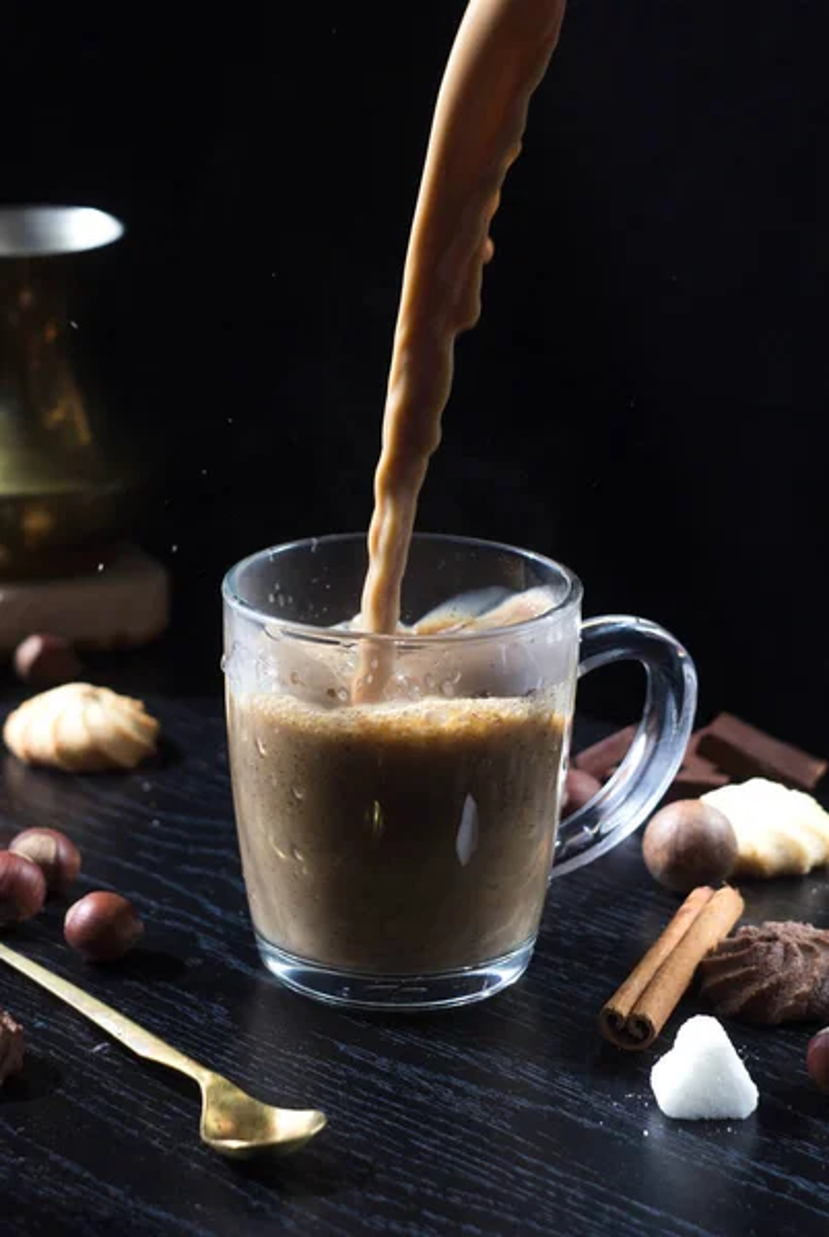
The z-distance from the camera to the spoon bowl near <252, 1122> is 54.5 centimetres.
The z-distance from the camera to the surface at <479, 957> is 59.7 centimetres.
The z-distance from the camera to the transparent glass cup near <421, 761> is 57.2 centimetres.
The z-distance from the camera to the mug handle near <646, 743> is 62.8 centimetres.
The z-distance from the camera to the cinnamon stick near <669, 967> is 60.5 centimetres.
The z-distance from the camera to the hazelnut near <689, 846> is 65.6 centimetres.
